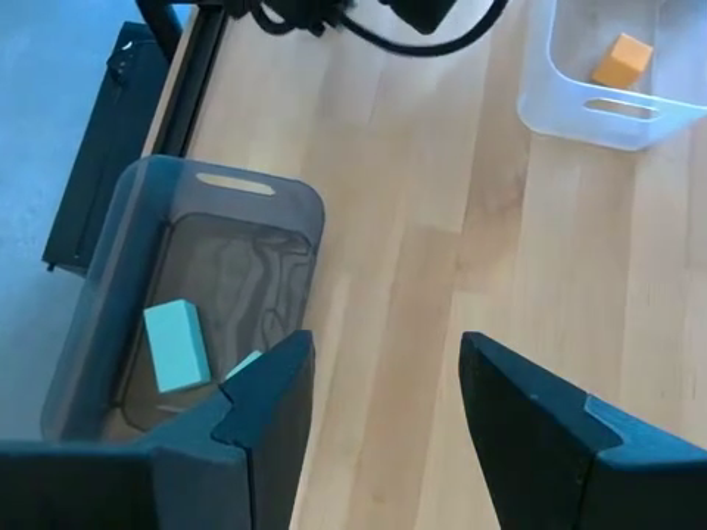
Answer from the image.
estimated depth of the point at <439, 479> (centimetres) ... 35
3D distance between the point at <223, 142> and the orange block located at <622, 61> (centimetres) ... 36
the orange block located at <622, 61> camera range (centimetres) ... 42
